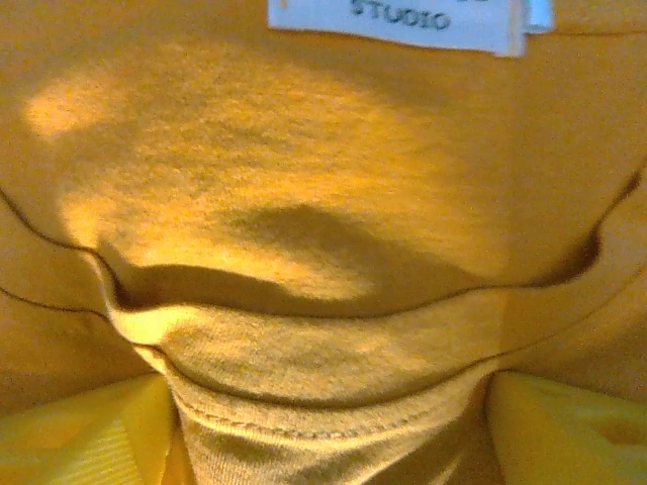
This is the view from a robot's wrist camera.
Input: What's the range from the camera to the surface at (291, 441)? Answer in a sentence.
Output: Seen from the camera, the surface at (291, 441) lies at a depth of 76 mm.
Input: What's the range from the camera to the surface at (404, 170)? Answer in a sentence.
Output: The surface at (404, 170) lies at roughly 81 mm from the camera.
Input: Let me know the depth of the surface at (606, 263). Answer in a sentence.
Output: The surface at (606, 263) sits 84 mm from the camera.
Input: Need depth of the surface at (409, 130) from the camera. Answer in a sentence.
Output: The surface at (409, 130) has a depth from the camera of 80 mm.
